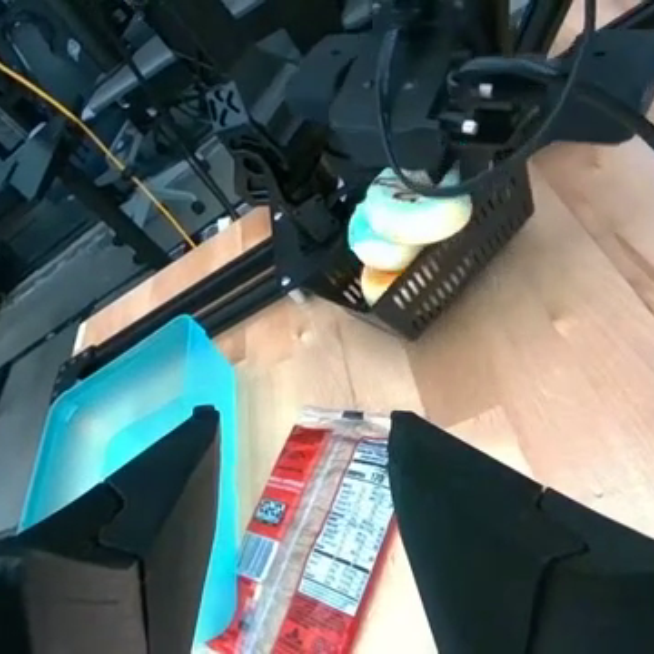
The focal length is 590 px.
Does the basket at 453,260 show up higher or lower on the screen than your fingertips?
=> higher
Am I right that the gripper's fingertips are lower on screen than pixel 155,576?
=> no
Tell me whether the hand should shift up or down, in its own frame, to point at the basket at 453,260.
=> down
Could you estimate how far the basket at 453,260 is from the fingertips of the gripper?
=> 31 cm
